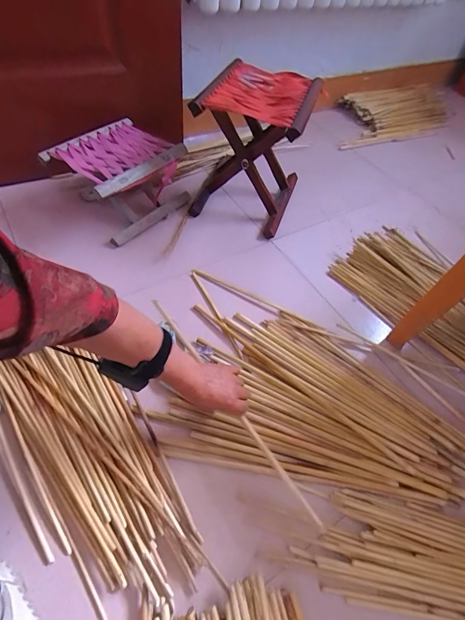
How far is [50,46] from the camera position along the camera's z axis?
89.4 cm

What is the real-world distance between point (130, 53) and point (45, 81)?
0.269m

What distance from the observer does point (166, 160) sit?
802mm

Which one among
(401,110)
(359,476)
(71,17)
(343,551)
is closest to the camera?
(343,551)

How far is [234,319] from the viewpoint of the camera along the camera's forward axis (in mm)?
739

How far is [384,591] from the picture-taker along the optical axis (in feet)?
1.547

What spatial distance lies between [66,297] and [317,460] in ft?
1.616

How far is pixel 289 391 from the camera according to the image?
64.0 centimetres

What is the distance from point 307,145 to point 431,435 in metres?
1.049

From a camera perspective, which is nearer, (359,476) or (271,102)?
(359,476)

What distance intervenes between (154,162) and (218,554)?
2.632 feet

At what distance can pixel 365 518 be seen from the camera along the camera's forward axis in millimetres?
522

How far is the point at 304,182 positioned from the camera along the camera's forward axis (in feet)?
4.115

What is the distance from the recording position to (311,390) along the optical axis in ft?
2.119

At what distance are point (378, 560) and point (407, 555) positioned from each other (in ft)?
0.156

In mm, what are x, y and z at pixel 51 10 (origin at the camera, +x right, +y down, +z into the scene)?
(-468, -774, 845)

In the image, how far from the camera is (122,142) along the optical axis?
2.743 feet

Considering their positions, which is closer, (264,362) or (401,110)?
(264,362)

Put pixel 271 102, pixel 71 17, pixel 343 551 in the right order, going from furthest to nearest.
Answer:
pixel 71 17
pixel 271 102
pixel 343 551

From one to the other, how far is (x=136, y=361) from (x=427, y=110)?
1.509 metres

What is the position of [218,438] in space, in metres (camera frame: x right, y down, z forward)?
(-0.025, 0.228, 0.582)

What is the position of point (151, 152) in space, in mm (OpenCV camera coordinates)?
(-197, -384, 799)

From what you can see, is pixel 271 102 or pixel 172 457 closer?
pixel 172 457
